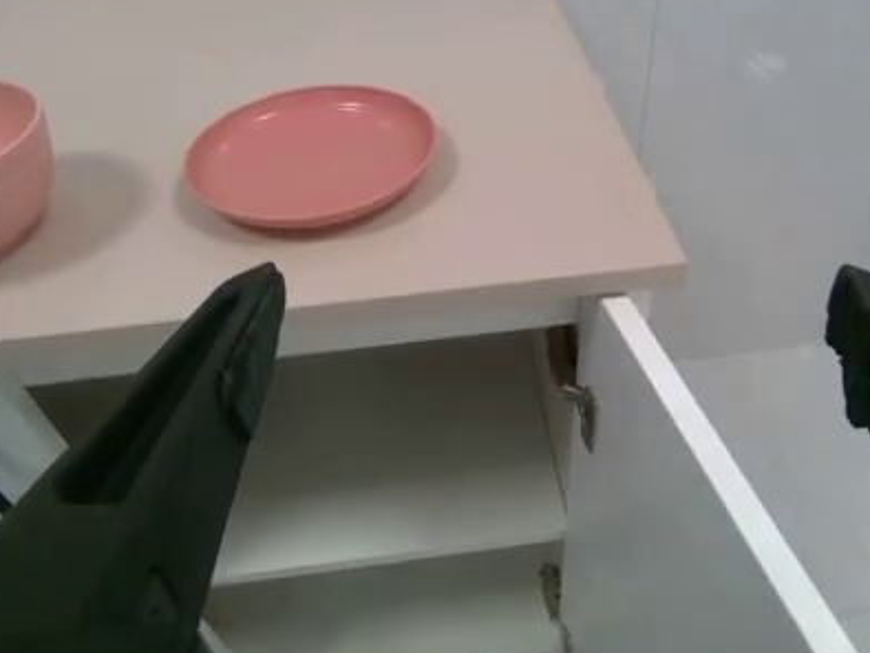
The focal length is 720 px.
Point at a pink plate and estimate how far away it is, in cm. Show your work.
Location: (316, 153)
Edge pixels: (188, 157), (431, 157)
Size in pixels = 431 - 188 = 243 px
Real size ≈ 16.4 cm
Distance from the camera = focal length × real size / size in pixels = 720 × 16.4 / 243 = 48.6 cm
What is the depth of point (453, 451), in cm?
74.7
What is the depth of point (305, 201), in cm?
47.2
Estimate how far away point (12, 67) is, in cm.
62.6
